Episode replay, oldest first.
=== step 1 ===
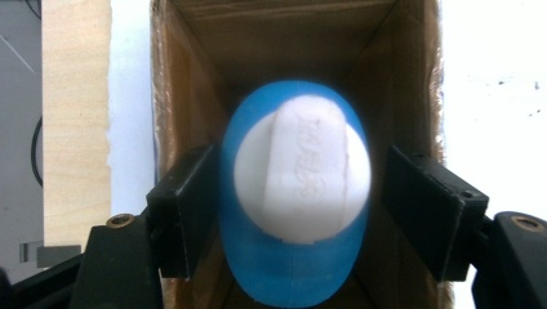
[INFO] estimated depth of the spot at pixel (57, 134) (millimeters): 271
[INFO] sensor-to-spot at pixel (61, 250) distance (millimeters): 266
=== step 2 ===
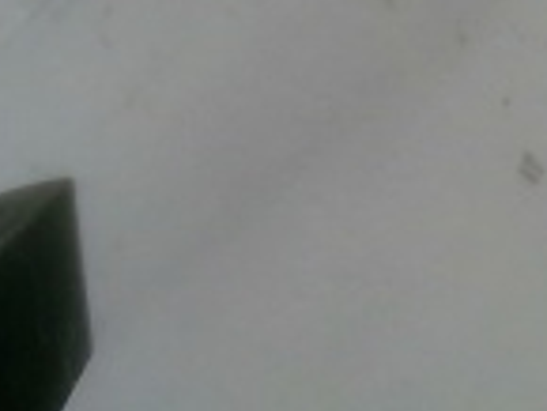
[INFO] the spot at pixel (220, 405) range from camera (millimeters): 256
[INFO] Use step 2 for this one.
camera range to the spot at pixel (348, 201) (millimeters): 242
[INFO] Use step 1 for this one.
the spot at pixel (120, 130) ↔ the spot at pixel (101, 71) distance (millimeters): 64
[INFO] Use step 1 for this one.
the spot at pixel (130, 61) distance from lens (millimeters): 268
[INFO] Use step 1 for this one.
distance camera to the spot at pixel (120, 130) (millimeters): 265
